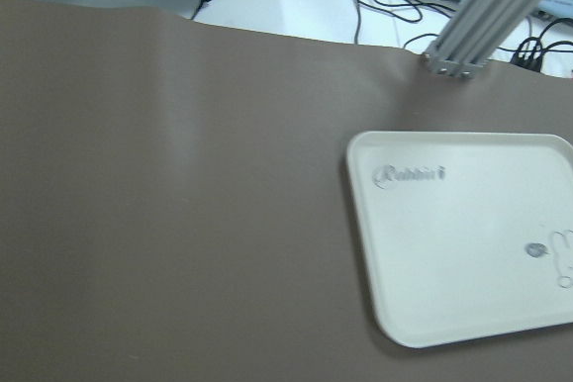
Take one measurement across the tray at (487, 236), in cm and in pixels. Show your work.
Real span ≈ 22.1 cm
Opposite edges: (474, 133), (508, 332)
Span in the image = sqrt((508 - 474)^2 + (332 - 133)^2) = 202 px
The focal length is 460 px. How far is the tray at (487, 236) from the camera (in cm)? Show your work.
Distance = focal length * real span / span in the image = 460 * 22.1 / 202 = 50.3 cm
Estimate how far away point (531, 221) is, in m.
0.505
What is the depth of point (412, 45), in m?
0.734
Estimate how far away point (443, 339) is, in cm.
40.7
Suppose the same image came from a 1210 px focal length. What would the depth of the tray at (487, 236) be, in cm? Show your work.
Distance = focal length * real span / span in the image = 1210 * 22.1 / 202 = 132.4 cm
